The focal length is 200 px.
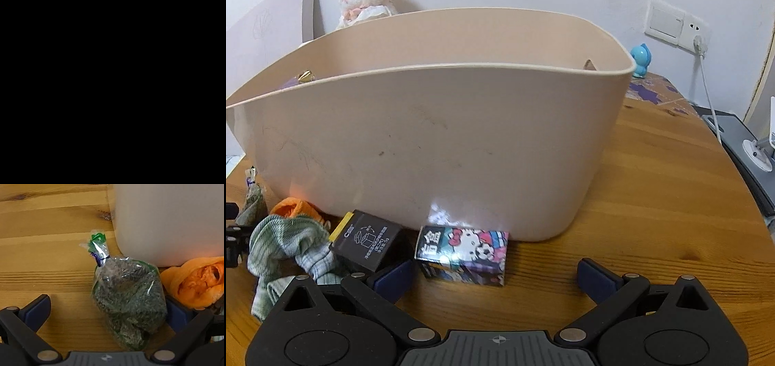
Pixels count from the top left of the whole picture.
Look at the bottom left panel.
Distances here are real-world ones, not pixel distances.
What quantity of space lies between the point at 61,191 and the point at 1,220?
93 millimetres

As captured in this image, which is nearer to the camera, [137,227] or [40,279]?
[137,227]

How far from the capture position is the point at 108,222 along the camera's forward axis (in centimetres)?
21.8

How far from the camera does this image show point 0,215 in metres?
0.231

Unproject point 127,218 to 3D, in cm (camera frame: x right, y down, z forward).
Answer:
(1.1, -3.9, 13.4)

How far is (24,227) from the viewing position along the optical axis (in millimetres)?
216

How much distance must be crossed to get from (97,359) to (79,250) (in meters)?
0.147

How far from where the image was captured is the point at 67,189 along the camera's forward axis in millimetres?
258

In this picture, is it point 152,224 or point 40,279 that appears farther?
point 40,279

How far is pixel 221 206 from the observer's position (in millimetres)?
105

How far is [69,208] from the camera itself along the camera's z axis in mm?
233

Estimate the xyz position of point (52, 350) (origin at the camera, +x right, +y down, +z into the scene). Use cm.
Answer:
(-2.1, 2.8, 6.6)

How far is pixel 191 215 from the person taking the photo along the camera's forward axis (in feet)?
0.372

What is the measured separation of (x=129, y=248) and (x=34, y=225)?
0.411 ft

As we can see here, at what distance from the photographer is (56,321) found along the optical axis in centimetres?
15.7

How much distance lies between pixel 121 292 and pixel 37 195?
205mm

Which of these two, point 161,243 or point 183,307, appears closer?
point 183,307
